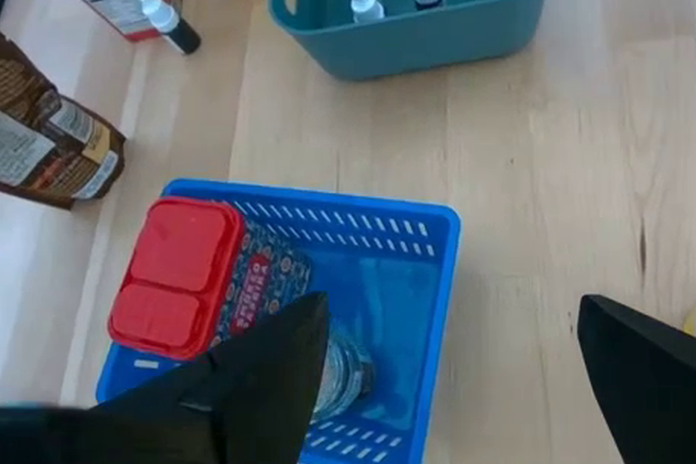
Question: Tell me the distance between the camera and the red-lidded container located at x=163, y=320. Measure in metres. Leave out the unit.
Answer: 0.196

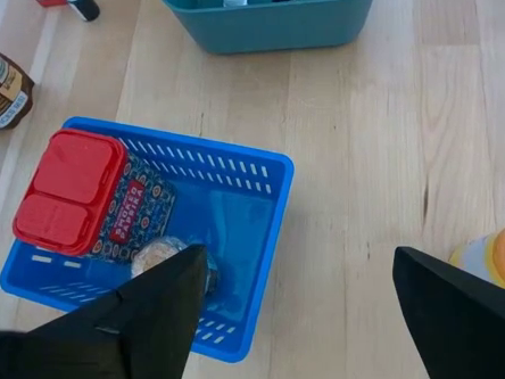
Question: Tell me the distance between the camera and the red-lidded container located at x=68, y=198. Measure in metres. Leave out the unit.
Answer: 0.190

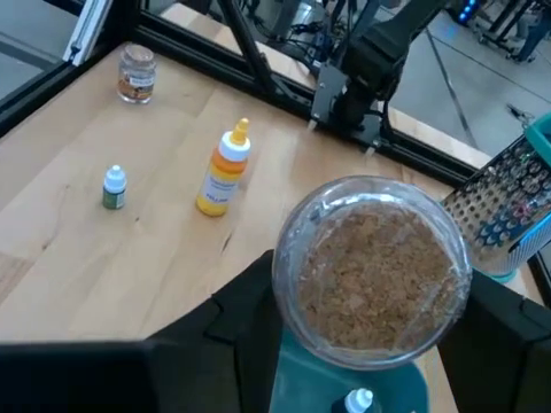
Question: Tell me the distance between the camera and the jar located at x=137, y=67. Measure in metres. Leave out the unit.
Answer: 0.433

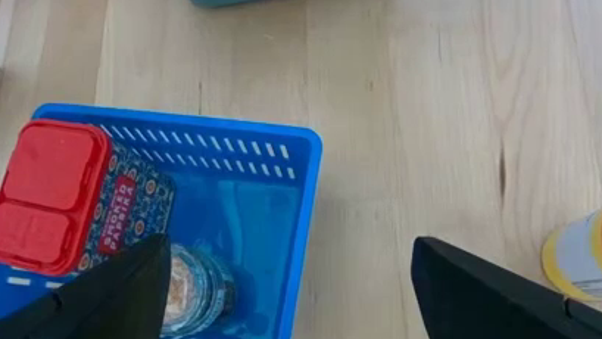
Question: Tell me the distance between the camera and the red-lidded container located at x=86, y=196. Measure in metres. Leave out the unit.
Answer: 0.202

